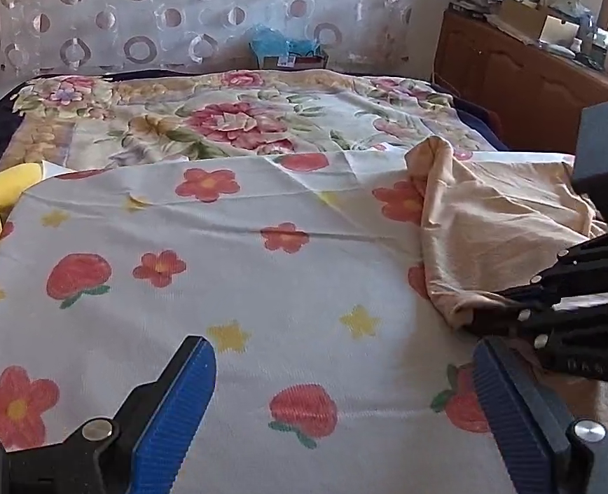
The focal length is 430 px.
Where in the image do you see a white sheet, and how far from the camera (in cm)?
(242, 326), 24.6 cm

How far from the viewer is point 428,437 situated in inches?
7.78

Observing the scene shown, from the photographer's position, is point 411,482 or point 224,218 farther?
point 224,218

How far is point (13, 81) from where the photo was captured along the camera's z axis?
166.5 cm

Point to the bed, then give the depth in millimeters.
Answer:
[228, 115], 1124 millimeters

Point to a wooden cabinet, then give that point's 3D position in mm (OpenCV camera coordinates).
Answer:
(529, 80), at (949, -708, 1558)

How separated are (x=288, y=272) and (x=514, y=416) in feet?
0.69

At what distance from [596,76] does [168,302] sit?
1.70 meters

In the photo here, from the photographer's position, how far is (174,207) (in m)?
0.33

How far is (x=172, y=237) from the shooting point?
0.30m

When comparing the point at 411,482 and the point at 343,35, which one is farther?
the point at 343,35

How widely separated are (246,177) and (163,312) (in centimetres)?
16.2

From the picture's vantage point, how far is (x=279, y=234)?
31.4 cm

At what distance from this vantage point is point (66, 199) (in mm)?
335

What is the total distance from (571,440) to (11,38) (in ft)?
7.60

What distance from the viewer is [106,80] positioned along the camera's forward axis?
3.958 ft

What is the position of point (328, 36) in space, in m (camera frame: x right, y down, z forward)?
(0.108, -1.050, 1.975)

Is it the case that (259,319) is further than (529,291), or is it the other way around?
(259,319)

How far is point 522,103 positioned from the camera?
5.331 ft

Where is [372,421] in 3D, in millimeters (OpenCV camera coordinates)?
(33, 88, 204)
